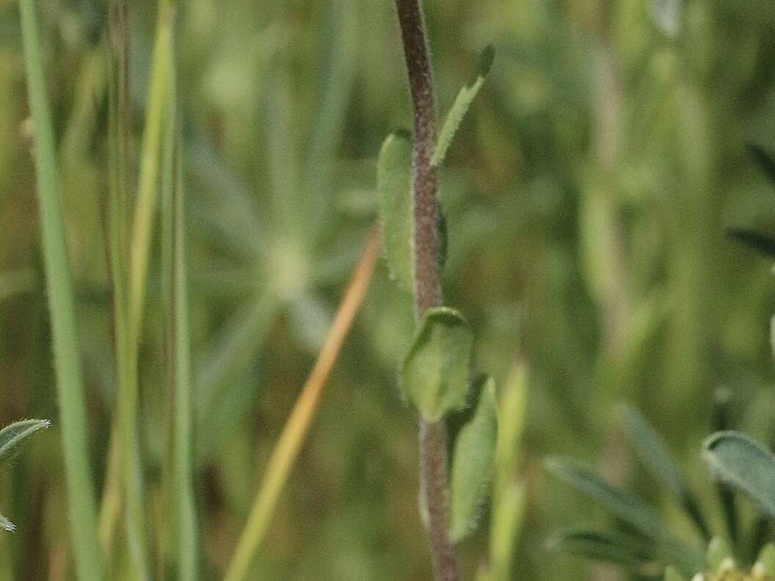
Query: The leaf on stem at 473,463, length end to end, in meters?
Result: 0.012 metres
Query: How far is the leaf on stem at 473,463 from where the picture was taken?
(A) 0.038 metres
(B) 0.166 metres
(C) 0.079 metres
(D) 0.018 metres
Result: (B) 0.166 metres
